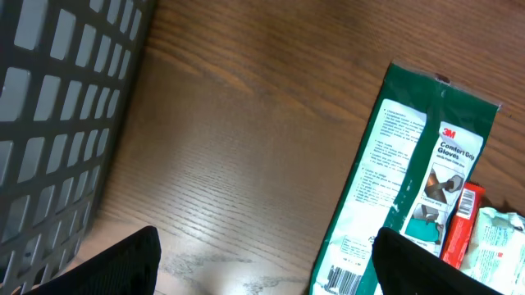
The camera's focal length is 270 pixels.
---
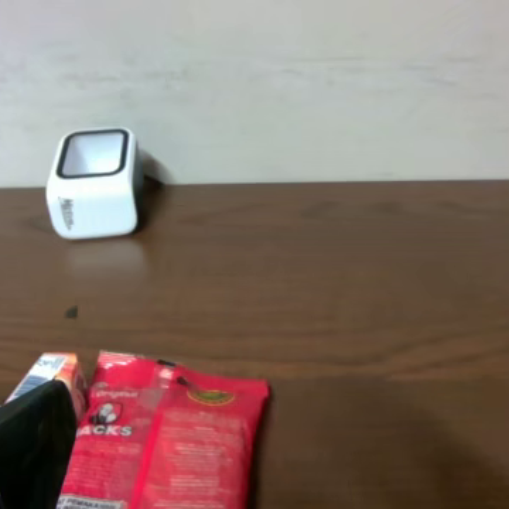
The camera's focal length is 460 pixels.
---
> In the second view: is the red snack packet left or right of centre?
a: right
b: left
b
